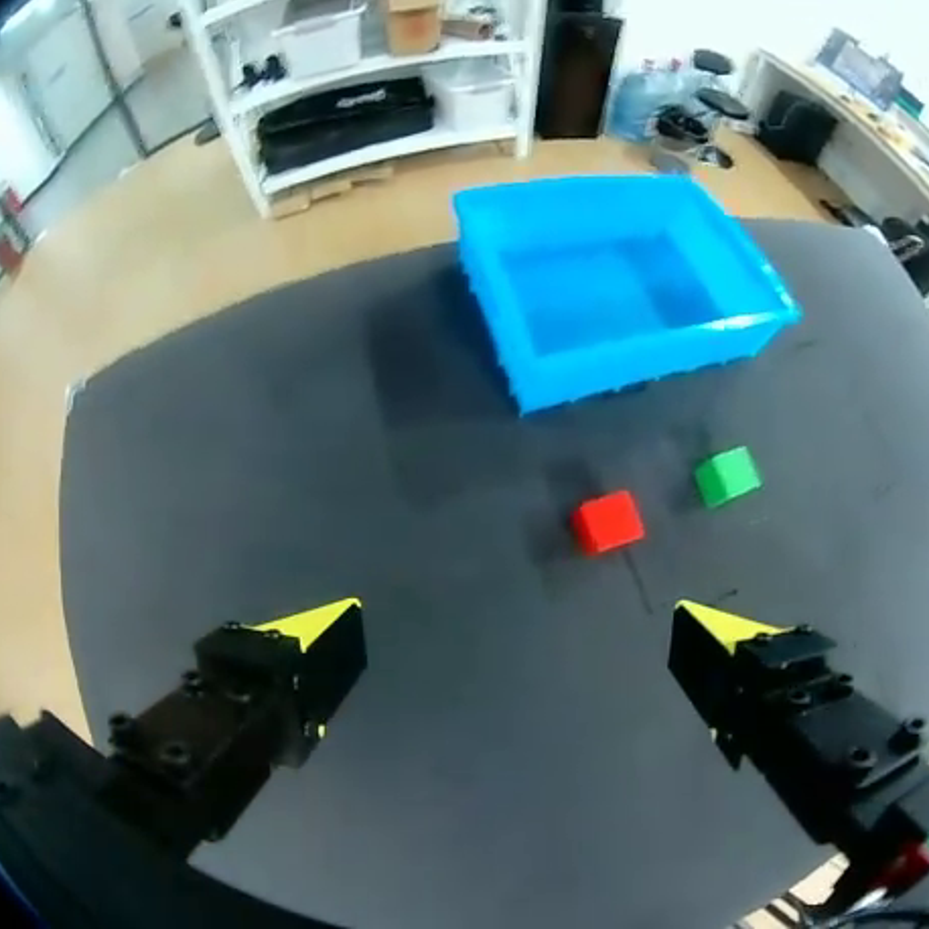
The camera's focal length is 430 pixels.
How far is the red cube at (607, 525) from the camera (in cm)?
25.0
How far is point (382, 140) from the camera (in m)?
1.280
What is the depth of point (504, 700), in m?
0.221
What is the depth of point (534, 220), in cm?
30.9
